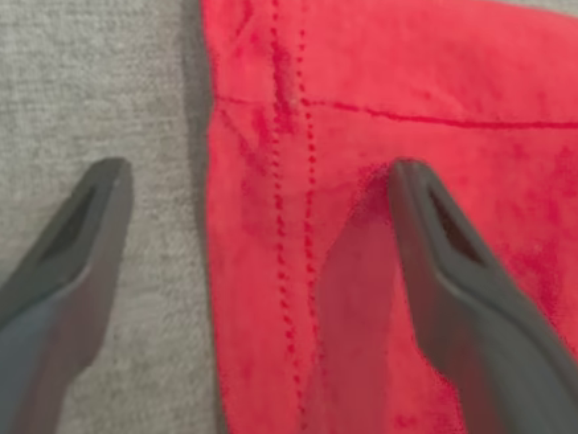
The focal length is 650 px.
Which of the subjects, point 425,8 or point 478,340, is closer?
point 478,340

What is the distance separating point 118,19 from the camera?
4.11 inches

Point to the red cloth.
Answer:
[519,126]

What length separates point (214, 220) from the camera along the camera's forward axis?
4.18 inches

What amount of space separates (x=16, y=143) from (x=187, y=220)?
3.0 centimetres

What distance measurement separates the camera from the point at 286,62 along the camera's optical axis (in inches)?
4.11

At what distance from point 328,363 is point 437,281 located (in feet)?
0.108

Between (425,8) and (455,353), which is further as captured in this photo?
(425,8)

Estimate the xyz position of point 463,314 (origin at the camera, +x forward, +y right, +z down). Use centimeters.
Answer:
(8.0, 2.1, 1.1)

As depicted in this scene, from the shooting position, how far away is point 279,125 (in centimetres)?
10.6

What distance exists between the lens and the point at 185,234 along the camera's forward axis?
10.6 cm

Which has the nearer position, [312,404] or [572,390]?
[572,390]

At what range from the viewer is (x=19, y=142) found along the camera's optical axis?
0.314 ft

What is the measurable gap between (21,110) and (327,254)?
0.179 feet

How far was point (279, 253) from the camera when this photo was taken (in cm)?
10.8

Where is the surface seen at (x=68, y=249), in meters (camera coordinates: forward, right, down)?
(0.085, -0.029, 0.004)

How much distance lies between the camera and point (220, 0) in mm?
104

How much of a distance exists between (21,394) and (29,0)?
0.207 ft
